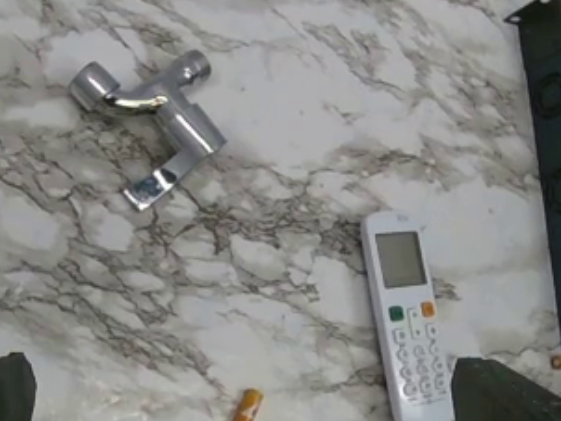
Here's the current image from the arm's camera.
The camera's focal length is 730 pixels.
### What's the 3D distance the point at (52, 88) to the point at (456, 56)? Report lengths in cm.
It comes to 32.4 centimeters.

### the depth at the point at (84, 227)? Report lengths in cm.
I'd say 39.2 centimeters.

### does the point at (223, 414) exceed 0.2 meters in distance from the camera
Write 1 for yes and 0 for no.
1

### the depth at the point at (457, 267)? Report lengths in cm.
The depth is 53.0 centimeters.

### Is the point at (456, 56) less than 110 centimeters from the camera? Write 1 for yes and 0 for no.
1

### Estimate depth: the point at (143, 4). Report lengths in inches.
Roughly 17.7 inches.

